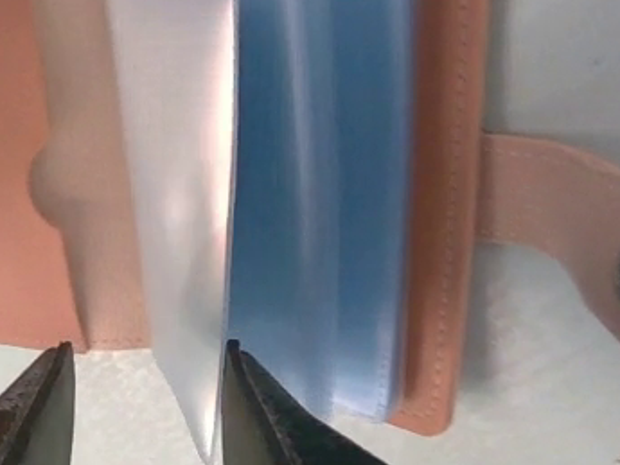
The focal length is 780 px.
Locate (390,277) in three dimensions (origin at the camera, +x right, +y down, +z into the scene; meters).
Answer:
(0.015, 0.009, 0.158)

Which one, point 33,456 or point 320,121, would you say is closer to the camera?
point 33,456

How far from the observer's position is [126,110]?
0.150 meters

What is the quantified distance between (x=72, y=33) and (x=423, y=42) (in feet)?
0.224

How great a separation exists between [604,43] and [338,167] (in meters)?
0.047

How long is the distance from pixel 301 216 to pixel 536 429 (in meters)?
0.071

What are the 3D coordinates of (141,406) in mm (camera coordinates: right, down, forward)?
(-51, 53, 227)

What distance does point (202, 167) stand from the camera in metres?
0.134

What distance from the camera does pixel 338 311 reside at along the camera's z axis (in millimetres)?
160

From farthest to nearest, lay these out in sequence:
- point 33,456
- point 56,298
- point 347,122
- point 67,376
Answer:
1. point 56,298
2. point 347,122
3. point 67,376
4. point 33,456

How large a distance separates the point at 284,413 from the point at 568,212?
2.70 inches

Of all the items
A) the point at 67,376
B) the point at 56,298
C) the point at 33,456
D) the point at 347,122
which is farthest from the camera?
the point at 56,298

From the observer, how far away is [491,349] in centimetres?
17.0

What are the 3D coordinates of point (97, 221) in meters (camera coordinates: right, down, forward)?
(-0.049, -0.003, 0.174)

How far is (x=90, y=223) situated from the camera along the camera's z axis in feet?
0.573

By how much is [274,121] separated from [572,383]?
0.264 ft

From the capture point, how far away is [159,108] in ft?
0.459

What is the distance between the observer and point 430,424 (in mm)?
175

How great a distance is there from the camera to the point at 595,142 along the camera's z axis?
0.485 feet

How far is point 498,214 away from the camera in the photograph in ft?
0.515

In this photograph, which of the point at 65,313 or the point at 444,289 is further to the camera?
the point at 65,313

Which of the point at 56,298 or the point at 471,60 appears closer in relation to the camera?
the point at 471,60

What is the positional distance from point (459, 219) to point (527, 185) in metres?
0.013
